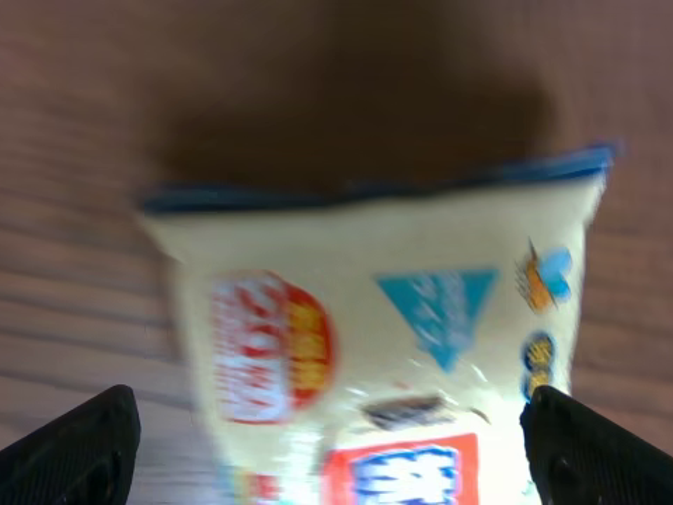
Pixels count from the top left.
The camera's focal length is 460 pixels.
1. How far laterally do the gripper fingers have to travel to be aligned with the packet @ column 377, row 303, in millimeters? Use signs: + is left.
-15
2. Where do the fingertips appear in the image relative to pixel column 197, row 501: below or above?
above
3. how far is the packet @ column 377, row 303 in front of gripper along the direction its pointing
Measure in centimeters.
3.9
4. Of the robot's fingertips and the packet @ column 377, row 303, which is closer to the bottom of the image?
the robot's fingertips
